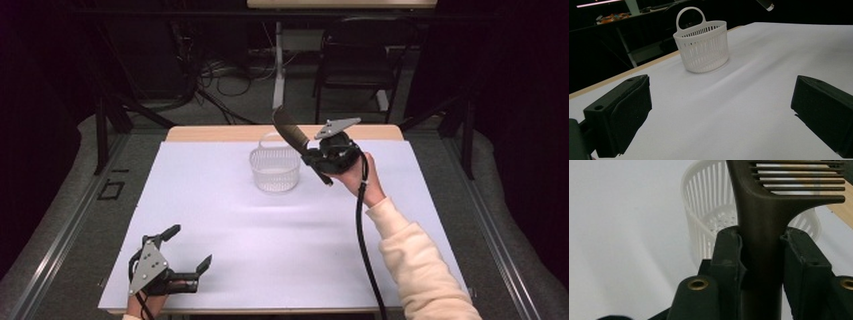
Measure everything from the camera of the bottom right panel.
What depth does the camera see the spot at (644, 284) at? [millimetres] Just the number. 278
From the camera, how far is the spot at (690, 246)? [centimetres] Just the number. 30.3
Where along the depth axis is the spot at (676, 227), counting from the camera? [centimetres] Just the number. 31.9
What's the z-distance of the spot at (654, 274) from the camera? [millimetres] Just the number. 285
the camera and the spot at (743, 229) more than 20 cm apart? No
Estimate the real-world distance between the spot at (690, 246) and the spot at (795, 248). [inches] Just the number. 9.0
